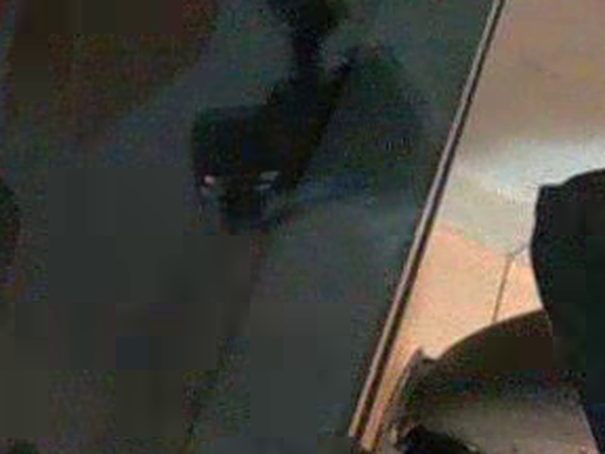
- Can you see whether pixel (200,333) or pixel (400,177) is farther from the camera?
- Pixel (400,177).
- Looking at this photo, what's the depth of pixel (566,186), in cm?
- 10.3 centimeters or so.
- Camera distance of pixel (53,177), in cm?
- Pixel (53,177) sits about 22.8 centimeters away.
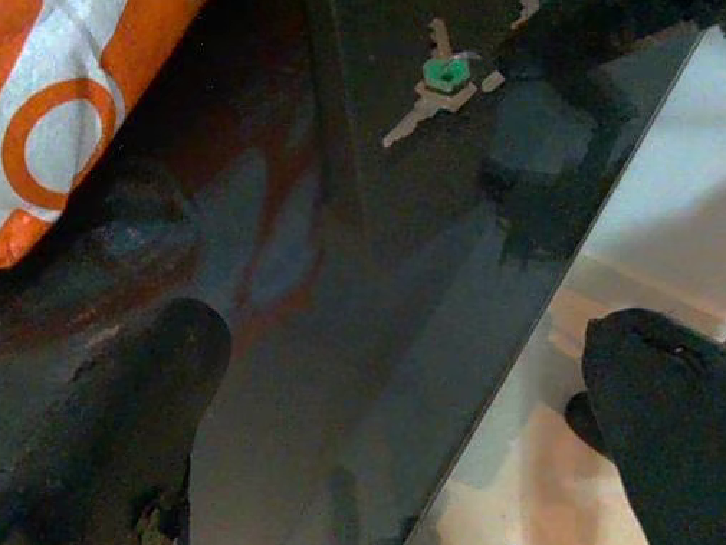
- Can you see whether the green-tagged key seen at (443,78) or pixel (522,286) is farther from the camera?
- The green-tagged key seen at (443,78).
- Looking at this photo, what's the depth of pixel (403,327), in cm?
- 23.5 centimeters or so.
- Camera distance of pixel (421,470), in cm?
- Pixel (421,470) sits about 21.8 centimeters away.
